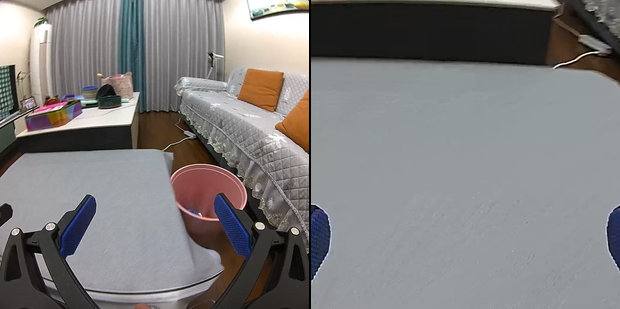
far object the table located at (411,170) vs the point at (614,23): The point at (614,23).
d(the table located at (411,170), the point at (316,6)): 29.0 centimeters.
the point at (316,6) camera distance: 45.3 centimeters.
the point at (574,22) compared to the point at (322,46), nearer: The point at (322,46).
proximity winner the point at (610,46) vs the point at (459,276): The point at (459,276).
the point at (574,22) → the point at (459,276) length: 166.5 centimeters.
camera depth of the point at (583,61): 131.3 centimeters.
